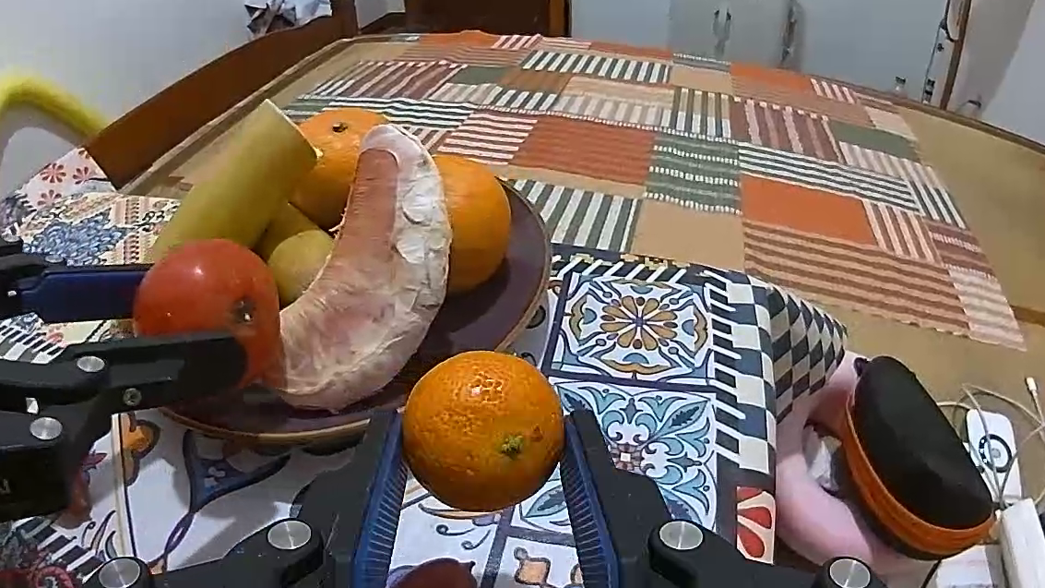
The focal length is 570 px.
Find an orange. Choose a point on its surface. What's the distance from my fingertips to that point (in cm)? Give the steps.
Where the fingertips would meet: at (481, 448), depth ≈ 12.9 cm
Orange: at (484, 431), depth ≈ 10.7 cm
Forward = object depth - fingertip depth = 10.7 - 12.9 = -2.2 cm
Right of the fingertips ≈ 0.0 cm
Down from the fingertips ≈ -1.0 cm
Distance = sqrt(forward^2 + right^2 + down^2) = sqrt((-2.2)^2 + 0.0^2 + (-1.0)^2) = 2.4 cm
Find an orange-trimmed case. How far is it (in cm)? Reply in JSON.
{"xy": [908, 453], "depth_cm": 25.1}
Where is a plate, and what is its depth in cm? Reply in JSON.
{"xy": [527, 269], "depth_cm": 23.3}
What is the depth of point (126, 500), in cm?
17.4
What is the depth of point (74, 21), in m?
1.097
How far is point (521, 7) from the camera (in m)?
2.478
